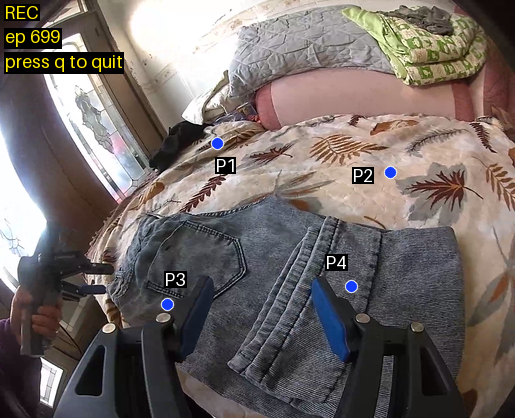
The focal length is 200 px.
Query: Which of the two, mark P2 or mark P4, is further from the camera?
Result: Mark P2.
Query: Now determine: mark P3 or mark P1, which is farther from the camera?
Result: Mark P1.
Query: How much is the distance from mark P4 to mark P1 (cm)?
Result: 67.2 cm.
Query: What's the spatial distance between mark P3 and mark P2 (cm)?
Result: 35.9 cm.
